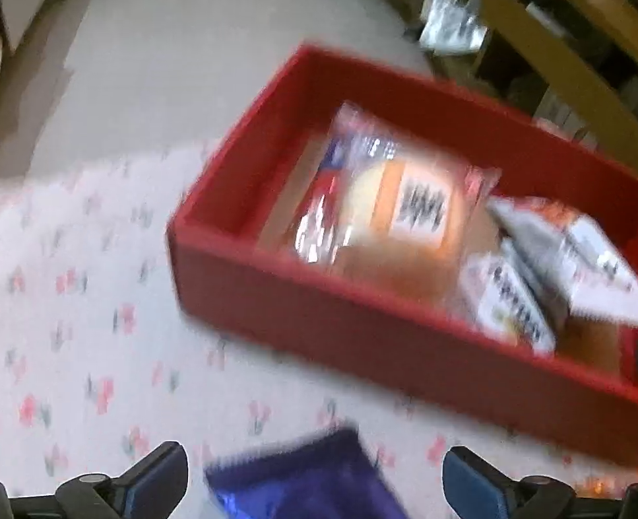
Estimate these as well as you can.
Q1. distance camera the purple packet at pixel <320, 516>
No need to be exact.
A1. 0.18 metres.

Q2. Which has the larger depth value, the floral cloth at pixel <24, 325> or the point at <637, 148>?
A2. The point at <637, 148>.

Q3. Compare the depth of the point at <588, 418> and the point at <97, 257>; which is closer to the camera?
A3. The point at <588, 418>.

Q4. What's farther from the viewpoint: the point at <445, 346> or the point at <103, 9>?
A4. The point at <103, 9>.

